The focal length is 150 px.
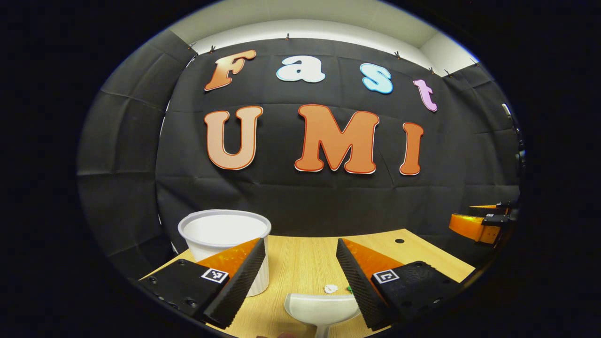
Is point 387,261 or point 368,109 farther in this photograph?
point 368,109

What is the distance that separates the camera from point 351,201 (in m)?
0.521

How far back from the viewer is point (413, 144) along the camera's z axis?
475 millimetres

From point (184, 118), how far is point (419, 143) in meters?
1.038

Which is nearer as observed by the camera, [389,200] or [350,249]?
[350,249]

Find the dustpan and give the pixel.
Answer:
[322, 308]

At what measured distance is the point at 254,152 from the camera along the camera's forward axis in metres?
0.488

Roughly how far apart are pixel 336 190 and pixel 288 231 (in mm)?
259

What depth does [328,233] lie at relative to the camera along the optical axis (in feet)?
1.758

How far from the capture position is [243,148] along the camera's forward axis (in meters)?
0.488

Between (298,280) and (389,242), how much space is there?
0.390m

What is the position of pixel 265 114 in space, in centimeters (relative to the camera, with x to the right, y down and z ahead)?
(-12.3, -22.2, 48.1)

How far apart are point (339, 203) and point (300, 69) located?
62.1 centimetres

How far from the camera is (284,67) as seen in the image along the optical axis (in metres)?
0.472

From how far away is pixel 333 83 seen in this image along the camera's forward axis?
479 millimetres

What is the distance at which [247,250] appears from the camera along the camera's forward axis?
10.0 cm

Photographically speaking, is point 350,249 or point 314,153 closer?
point 350,249

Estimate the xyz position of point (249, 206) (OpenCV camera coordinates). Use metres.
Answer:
(-0.188, 0.151, 0.514)
